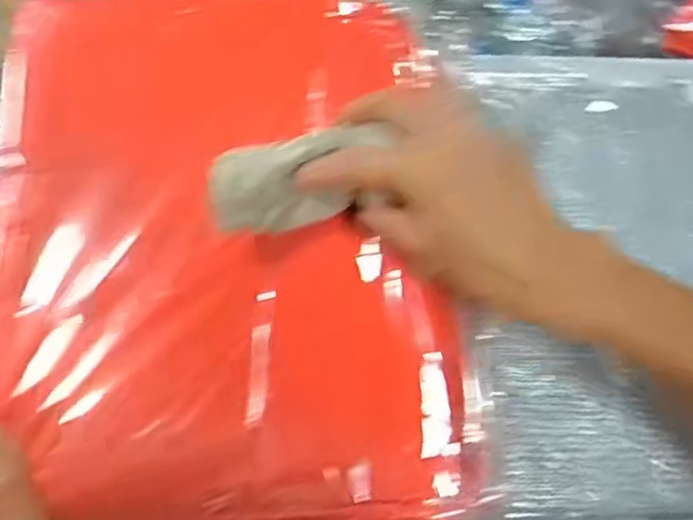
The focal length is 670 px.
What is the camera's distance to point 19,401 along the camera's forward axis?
332 millimetres

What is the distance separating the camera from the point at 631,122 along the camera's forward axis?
1.584 feet

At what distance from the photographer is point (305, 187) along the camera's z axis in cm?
36.3

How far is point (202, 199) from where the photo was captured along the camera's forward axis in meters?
0.376

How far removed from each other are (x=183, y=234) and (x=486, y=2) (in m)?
0.309

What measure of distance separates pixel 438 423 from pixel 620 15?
1.349ft

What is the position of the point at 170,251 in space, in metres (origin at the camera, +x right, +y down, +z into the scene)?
(-0.098, -0.006, 0.369)

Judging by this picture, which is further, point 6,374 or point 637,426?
point 637,426

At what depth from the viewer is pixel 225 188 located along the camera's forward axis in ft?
1.208

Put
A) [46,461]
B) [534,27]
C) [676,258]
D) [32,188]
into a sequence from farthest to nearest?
[534,27] > [676,258] > [32,188] > [46,461]

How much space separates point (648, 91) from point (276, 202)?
0.298 m

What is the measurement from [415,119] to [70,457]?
0.239 metres

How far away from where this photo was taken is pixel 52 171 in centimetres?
36.5

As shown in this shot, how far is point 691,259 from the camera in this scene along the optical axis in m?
0.447

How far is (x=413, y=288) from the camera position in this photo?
357 millimetres

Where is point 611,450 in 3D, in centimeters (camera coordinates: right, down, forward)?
(14.2, 10.0, 37.7)

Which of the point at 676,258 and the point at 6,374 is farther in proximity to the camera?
the point at 676,258

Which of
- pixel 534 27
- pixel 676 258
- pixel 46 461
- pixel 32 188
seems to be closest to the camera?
pixel 46 461

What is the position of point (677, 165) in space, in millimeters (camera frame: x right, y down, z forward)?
(229, -67, 469)

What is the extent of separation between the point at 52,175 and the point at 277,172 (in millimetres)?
126

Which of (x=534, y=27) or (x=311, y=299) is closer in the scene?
(x=311, y=299)

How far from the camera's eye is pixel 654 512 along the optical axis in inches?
14.91

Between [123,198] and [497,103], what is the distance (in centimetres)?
28.4
